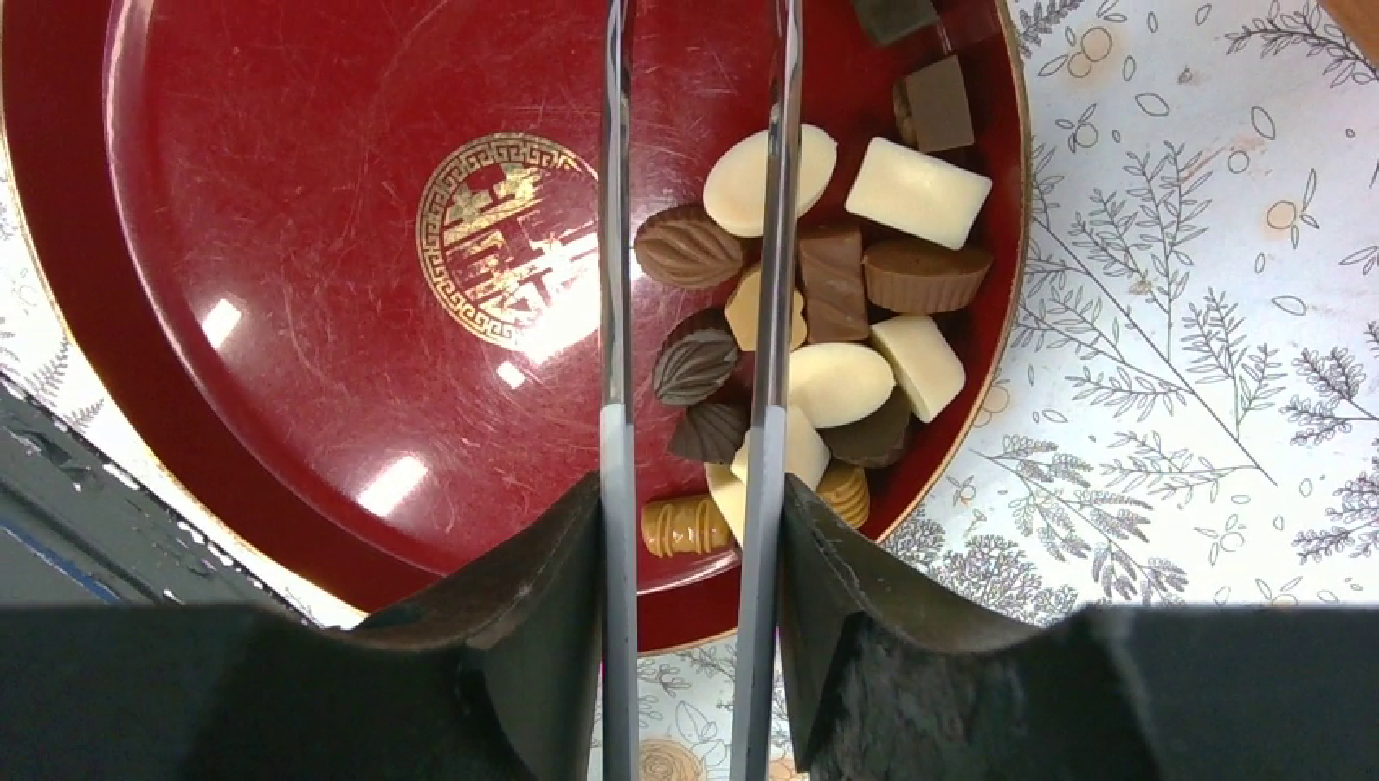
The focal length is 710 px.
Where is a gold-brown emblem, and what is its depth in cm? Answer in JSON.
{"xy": [504, 212], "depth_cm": 22.5}
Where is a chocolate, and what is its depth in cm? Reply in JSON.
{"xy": [687, 248], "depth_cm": 20.9}
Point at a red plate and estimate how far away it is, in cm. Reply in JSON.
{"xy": [352, 142], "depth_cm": 22.1}
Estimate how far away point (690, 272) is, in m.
0.212
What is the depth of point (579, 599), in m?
0.101
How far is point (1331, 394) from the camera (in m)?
0.229
